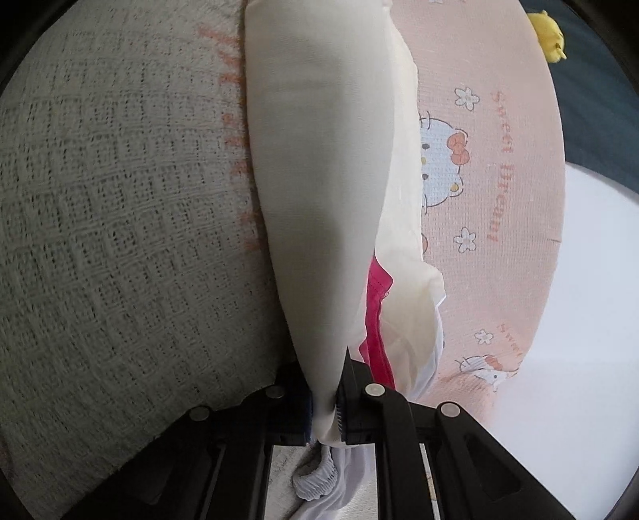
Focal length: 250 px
### Estimate the distance from the camera to pixel (x=426, y=430). (in m) A rough figure will do.
~0.06 meters.

### How far is pixel (x=433, y=239) from where the picture was taken? (in m) A rough figure will do.
~0.46 meters.

### Find the difference in distance from the camera, pixel (x=520, y=242) versus pixel (x=326, y=332). (in m) A rough figure will do.
~0.32 meters.

### What depth does the camera see pixel (x=389, y=400) at? (in m) A rough figure will do.
~0.07 meters.

### Relative to the camera, is pixel (x=491, y=103) farther off than pixel (x=472, y=381)?
No.

### How long would a straight line from pixel (x=389, y=400) to pixel (x=433, y=239) be? (in m) A rough figure will do.
~0.46 meters.

